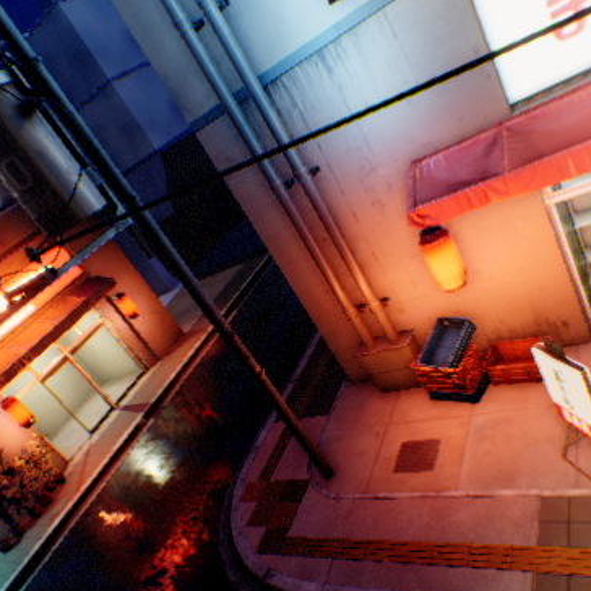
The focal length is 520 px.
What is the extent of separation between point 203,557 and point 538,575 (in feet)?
18.7

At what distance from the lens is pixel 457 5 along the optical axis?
656 cm

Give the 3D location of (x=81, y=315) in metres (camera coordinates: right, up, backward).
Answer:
(-6.55, -0.70, -15.74)

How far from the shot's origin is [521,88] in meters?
6.97

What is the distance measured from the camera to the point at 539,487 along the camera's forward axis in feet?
21.4

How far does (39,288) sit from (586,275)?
8.92 metres

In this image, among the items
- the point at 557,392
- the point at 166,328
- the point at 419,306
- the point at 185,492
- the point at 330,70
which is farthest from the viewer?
the point at 166,328

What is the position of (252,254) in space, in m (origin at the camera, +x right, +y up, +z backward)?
(-1.99, 1.75, -24.02)

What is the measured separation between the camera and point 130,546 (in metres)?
10.3

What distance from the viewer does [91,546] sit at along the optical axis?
11069mm

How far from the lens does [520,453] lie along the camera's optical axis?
7112mm

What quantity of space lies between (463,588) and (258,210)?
21.3ft

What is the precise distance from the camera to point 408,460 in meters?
8.09

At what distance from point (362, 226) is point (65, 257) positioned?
1165 cm

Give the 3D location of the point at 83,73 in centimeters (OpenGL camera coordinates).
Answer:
(-833, 852, -2116)

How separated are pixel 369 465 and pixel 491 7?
6.57 meters

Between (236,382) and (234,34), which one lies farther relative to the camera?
(236,382)

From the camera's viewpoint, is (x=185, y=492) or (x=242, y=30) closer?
(x=242, y=30)

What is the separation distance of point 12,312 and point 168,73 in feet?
16.0

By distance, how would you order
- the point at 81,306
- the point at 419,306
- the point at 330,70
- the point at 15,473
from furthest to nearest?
the point at 81,306
the point at 15,473
the point at 419,306
the point at 330,70

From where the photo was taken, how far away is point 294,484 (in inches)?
353

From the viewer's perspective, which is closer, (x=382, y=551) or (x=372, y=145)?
(x=382, y=551)

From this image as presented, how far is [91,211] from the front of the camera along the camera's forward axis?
5.92 meters
